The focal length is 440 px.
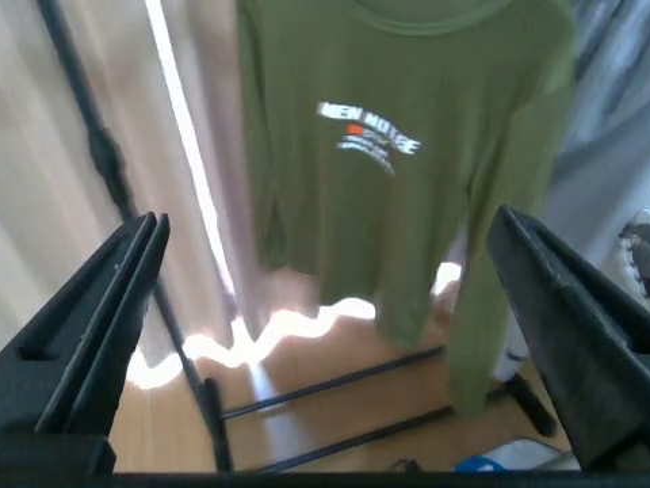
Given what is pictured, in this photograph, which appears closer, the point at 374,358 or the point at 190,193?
the point at 190,193

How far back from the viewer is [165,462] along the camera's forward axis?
0.959 metres

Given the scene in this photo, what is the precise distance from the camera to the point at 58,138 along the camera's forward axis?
2.297 ft

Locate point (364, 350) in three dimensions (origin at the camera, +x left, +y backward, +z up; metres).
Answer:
(-0.102, -1.172, -0.280)

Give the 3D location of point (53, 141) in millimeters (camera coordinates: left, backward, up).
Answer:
(453, -699, 171)

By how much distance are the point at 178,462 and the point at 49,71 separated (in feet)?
2.707

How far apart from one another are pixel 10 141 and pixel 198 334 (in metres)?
0.612

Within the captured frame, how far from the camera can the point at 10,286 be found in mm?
861

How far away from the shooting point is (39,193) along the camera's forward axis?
0.751 metres

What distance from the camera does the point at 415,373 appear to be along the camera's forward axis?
113.2cm

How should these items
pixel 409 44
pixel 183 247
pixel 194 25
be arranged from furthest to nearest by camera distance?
pixel 183 247, pixel 194 25, pixel 409 44

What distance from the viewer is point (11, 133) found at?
0.670m

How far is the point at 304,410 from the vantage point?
3.436ft

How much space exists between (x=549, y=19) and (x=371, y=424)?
898mm

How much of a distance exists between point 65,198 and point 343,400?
757mm

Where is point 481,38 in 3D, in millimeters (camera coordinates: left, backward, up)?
(-138, -401, 183)

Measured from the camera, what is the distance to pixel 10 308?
2.941ft

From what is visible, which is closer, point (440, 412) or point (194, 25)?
point (194, 25)

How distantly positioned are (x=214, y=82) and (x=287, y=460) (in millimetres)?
794

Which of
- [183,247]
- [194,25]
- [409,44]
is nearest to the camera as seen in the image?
[409,44]

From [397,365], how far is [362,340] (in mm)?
112

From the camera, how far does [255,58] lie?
0.500 m
